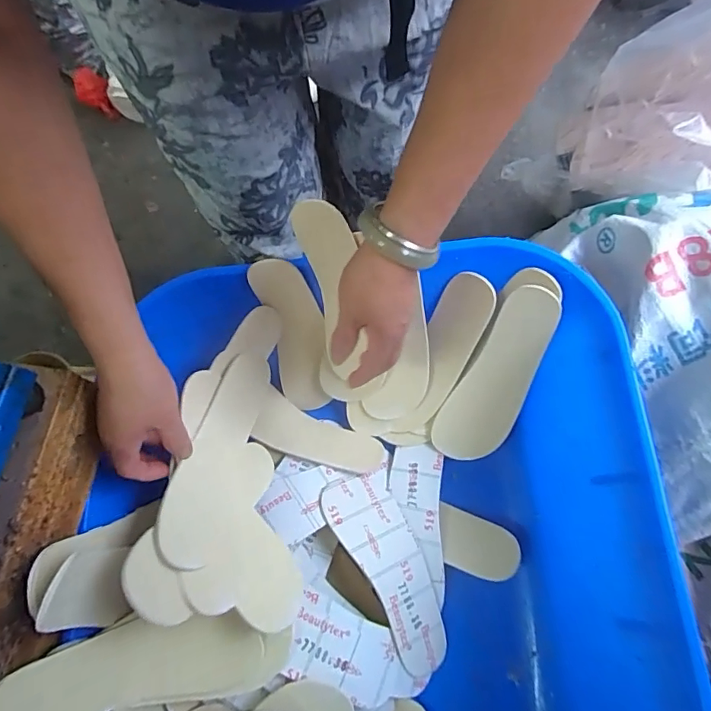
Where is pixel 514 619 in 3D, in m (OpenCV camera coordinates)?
(0.169, 0.281, 0.516)

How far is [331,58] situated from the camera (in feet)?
1.532

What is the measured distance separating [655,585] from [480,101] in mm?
392

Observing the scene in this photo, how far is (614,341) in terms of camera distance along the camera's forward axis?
1.462 ft

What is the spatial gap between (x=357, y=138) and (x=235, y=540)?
0.491 meters

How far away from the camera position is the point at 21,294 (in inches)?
49.98

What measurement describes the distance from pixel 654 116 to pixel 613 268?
25.2 cm

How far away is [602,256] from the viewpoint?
23.35 inches

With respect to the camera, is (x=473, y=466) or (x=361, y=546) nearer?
(x=361, y=546)

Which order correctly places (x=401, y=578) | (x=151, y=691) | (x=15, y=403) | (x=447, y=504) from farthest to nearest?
(x=447, y=504), (x=401, y=578), (x=151, y=691), (x=15, y=403)

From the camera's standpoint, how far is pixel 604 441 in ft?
1.484

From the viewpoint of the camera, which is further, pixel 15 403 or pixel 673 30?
pixel 673 30

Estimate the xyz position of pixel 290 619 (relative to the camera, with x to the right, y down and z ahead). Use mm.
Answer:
(-62, 250, 459)

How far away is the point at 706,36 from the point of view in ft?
2.021

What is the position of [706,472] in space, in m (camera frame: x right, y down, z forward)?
(0.360, 0.120, 0.498)

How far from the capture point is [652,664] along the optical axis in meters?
0.391

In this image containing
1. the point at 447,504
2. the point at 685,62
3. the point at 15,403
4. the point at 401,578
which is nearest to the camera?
the point at 15,403

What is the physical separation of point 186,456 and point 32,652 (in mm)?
194

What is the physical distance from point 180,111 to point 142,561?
1.398 feet

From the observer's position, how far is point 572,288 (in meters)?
0.469

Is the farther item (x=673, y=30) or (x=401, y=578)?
(x=673, y=30)

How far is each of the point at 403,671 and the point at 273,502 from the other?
0.217m

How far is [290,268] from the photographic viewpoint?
0.490 meters
